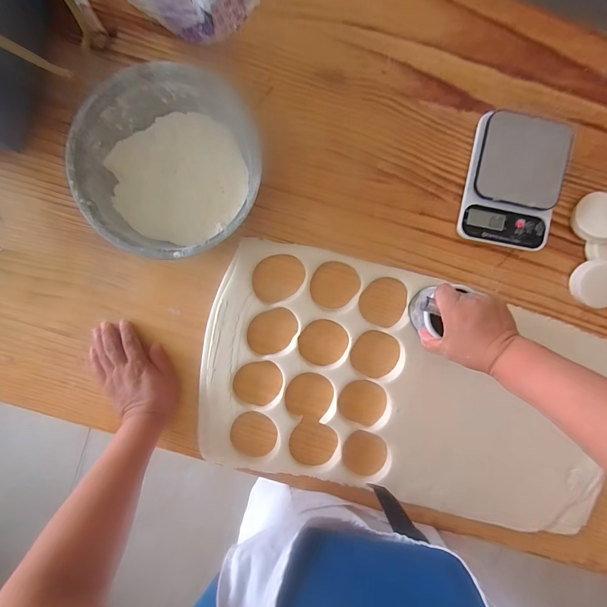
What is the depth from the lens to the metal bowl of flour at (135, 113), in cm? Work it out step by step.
Edges: (165, 62), (165, 260)
Physical size parallel to the image plane ≈ 27.0 cm
Size in pixels = 260 − 62 = 198 px
Focal length ≈ 330 px
Depth = focal length × physical size ÷ size in pixels = 330 × 27.0 ÷ 198 = 45.0 cm
